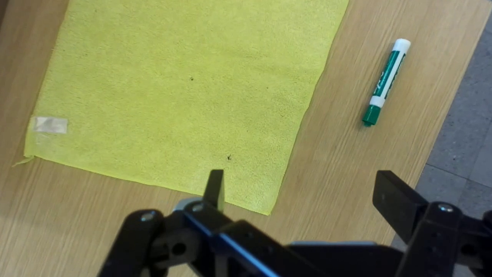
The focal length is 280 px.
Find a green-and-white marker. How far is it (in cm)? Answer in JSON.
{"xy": [386, 82], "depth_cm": 36.7}
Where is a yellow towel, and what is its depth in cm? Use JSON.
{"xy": [173, 88], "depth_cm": 35.0}
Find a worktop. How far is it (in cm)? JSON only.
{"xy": [338, 173], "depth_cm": 38.4}
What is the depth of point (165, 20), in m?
0.343
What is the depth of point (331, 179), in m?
0.383
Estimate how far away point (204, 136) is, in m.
0.360
